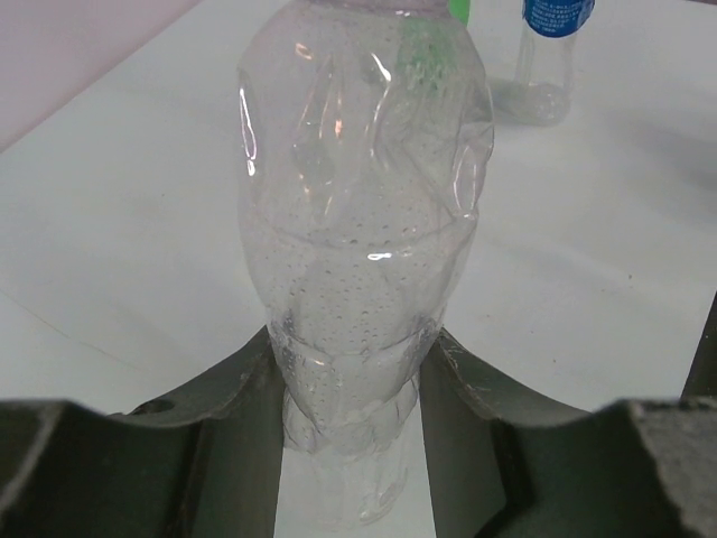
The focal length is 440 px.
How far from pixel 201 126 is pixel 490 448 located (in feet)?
1.66

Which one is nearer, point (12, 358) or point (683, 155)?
point (12, 358)

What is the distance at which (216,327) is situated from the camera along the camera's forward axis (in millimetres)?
356

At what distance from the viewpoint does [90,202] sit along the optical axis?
45.0 cm

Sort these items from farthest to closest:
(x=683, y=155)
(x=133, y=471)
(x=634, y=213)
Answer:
(x=683, y=155) → (x=634, y=213) → (x=133, y=471)

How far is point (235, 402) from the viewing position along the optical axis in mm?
79

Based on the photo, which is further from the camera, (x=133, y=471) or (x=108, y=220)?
(x=108, y=220)

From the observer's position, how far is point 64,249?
0.42m

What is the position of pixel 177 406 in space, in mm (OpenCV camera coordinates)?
(-32, 23, 75)

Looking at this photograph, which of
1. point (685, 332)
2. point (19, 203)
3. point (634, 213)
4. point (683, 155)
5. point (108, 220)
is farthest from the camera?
point (19, 203)

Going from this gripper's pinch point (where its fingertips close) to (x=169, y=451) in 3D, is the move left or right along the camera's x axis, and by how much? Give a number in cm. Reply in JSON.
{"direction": "left", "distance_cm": 2.1}

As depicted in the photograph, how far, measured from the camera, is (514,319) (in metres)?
0.33

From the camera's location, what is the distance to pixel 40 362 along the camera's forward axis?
36.0 cm

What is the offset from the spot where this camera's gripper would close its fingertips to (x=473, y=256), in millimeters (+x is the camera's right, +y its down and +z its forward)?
(94, -31, 212)

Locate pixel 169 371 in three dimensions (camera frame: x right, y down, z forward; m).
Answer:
(-0.151, 0.078, 0.341)

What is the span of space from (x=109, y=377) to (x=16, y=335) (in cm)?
10.8

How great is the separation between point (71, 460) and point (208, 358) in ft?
1.06

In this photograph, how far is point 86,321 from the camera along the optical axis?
37.5 cm

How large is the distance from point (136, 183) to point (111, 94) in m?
0.17

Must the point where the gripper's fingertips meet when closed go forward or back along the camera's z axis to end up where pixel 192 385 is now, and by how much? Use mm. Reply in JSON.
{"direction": "back", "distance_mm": 60}

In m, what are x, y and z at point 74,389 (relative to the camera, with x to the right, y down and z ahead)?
(-0.228, 0.093, 0.343)

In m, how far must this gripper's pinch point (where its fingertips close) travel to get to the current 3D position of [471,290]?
0.21

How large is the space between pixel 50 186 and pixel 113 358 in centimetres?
24.2

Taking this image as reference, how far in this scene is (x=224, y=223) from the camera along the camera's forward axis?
413 millimetres

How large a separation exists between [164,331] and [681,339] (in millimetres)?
394

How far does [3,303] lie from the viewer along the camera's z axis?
1.301 ft
